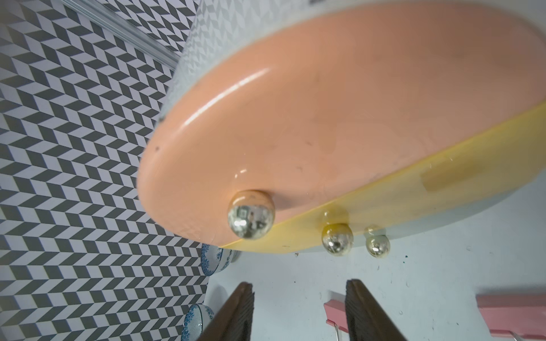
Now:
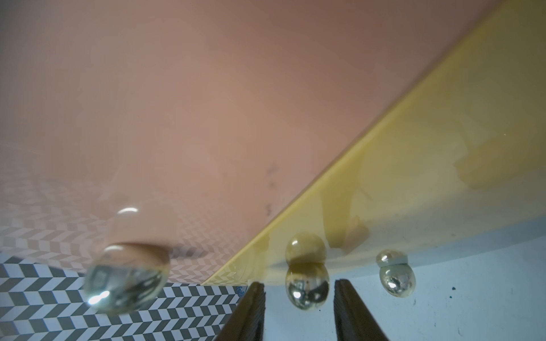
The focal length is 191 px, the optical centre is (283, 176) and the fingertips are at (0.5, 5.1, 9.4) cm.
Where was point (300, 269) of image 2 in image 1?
[335, 228]
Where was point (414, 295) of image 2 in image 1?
[384, 259]
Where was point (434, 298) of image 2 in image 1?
[392, 263]
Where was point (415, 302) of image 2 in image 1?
[378, 267]
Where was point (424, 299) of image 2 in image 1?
[386, 264]
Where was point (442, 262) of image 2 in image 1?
[405, 236]
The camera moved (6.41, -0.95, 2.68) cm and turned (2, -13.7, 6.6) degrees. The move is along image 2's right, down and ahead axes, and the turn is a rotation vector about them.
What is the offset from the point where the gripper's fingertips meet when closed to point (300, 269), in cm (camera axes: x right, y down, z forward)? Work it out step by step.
In image 1: (335, 228)
Lens distortion: small
With the camera's turn undone = (335, 228) rotated by (-2, 13.7, -6.6) degrees = (396, 231)
Disparity in x = 396 - 300 = 96 px
Pixels from centre = 396 - 283 = 113 px
Depth = (focal length * move right - pixels from centre * move ahead) / disparity = (191 * 6.41 - 113 * 2.68) / 96 = (1224.31 - 302.84) / 96 = 921.47 / 96 = 9.6 cm
Right of the camera ≈ 0.9 cm
Down from the camera ≈ 4.3 cm
From the fingertips = (right, down, depth) - fingertips = (0.9, 4.3, 9.6) - (0.5, 5.1, 9.4) = (0.4, -0.8, 0.2) cm
Between the fingers? yes
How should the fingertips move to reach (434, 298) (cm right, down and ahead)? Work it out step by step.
In image 1: (392, 263)
Lens distortion: small
With the camera's turn undone = (392, 263) rotated by (-2, 13.7, -6.6) degrees = (480, 271)
Disparity in x = 480 - 434 = 46 px
Pixels from centre = 480 - 283 = 197 px
Depth = (focal length * move right - pixels from centre * move ahead) / disparity = (191 * 6.41 - 197 * 2.68) / 46 = (1224.31 - 527.96) / 46 = 696.35 / 46 = 15.1 cm
Right of the camera ≈ 11.9 cm
Down from the camera ≈ 9.0 cm
From the fingertips = (right, down, depth) - fingertips = (11.9, 9.0, 15.1) - (0.5, 5.1, 9.4) = (11.4, 3.9, 5.7) cm
Between the fingers? no
